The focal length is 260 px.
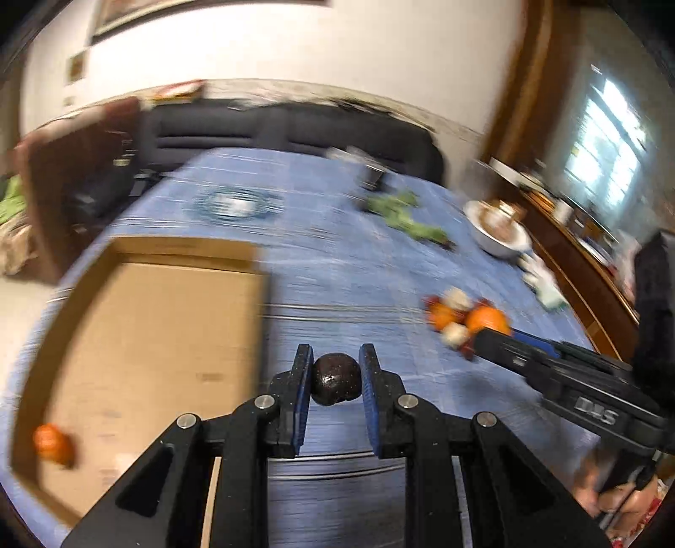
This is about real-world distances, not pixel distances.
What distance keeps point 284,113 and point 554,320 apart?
137.6 centimetres

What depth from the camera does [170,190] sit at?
1.262ft

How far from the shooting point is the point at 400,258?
0.366 meters

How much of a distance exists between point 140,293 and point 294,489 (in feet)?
0.786

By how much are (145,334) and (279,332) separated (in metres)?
0.131

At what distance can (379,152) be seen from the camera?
4.021 feet

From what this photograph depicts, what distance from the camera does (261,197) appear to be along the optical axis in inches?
16.78

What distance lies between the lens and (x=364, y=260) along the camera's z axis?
346mm

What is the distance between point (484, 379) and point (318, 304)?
0.203 m

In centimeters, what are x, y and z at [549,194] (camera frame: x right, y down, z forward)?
(97.0, -40.8, 83.4)

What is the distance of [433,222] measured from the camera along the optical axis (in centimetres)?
50.0

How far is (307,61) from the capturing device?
3.495 feet

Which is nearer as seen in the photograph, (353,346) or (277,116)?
(353,346)

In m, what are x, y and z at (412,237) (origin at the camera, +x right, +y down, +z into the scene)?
(0.129, -0.077, 0.421)

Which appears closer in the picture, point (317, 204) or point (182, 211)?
point (182, 211)

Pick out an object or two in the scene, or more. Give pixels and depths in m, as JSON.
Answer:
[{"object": "dark round fruit", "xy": [336, 378], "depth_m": 0.108}, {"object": "cardboard box", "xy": [160, 337], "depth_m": 0.192}]

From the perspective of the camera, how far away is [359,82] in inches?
45.79

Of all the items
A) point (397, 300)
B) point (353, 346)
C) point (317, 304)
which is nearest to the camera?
point (353, 346)
